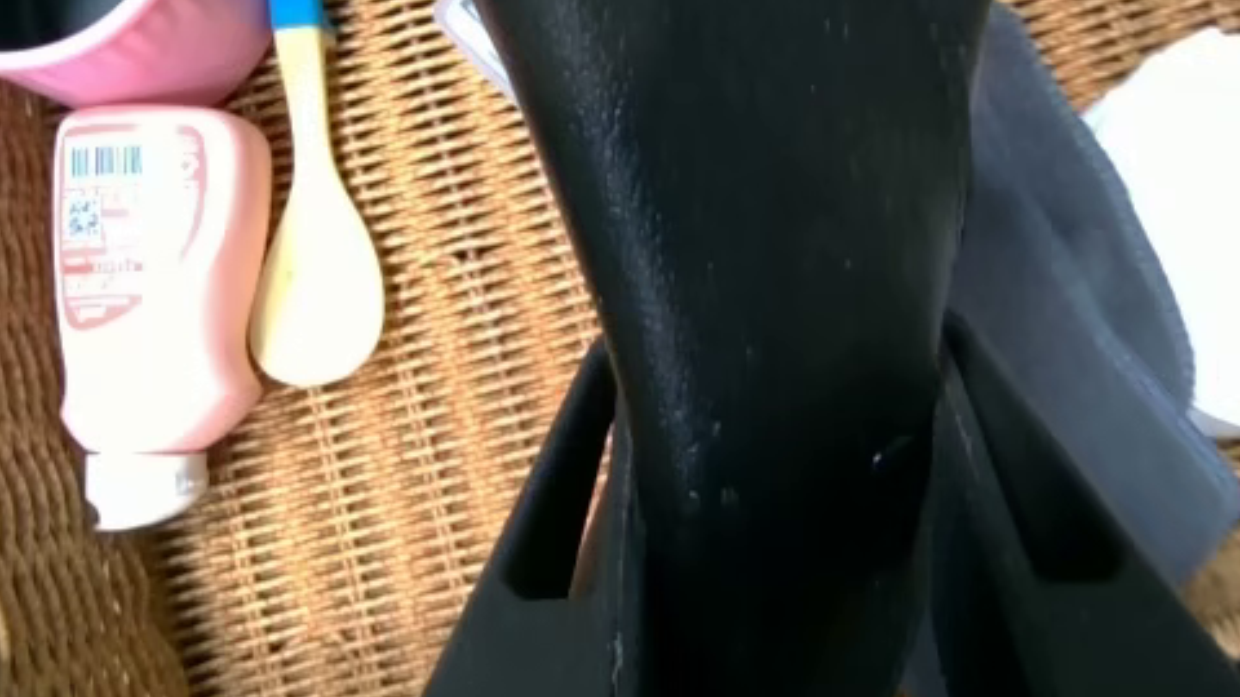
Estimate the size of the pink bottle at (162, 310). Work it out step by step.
Actual size: about 11.0 cm
Opposite edges: (162, 107), (162, 520)
Apparent size = 520 - 107 = 413 px
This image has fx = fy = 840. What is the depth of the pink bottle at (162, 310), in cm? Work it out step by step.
Distance = focal length * actual size / apparent size = 840 * 11.0 / 413 = 22.4 cm
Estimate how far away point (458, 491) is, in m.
0.241
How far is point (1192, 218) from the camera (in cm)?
20.2
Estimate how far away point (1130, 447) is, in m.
0.173
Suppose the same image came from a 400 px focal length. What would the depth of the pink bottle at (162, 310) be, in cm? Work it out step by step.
Distance = focal length * actual size / apparent size = 400 * 11.0 / 413 = 10.7 cm
